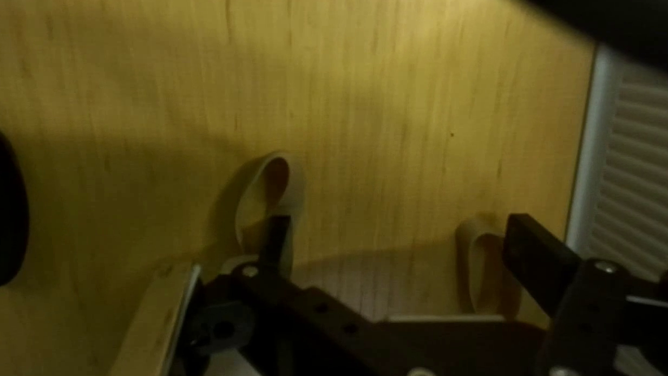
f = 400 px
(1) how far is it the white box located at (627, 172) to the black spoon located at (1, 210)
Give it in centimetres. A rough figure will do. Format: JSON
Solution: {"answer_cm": 22}
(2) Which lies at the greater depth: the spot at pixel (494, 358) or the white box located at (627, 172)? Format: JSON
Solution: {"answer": "white box located at (627, 172)"}
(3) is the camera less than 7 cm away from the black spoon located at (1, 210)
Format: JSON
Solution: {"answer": false}
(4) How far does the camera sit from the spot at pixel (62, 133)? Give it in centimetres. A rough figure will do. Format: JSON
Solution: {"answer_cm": 14}
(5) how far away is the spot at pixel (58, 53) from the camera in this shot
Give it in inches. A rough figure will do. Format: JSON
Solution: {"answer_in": 5}
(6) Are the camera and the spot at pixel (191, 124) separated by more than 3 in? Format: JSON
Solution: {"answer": true}
